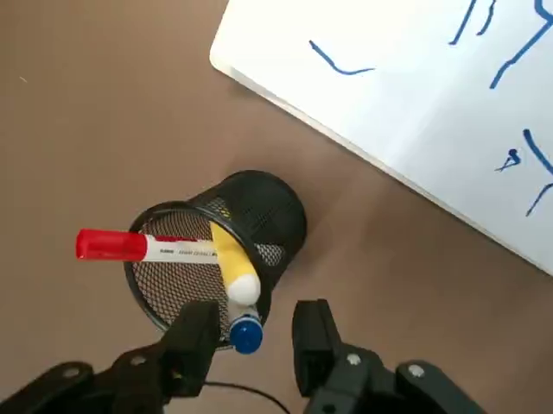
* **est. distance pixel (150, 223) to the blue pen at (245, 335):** 8.3 centimeters
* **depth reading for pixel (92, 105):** 28.0 centimeters
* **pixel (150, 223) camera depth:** 18.5 centimeters
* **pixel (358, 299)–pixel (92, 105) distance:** 27.1 centimeters
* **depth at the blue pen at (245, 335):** 14.6 centimeters
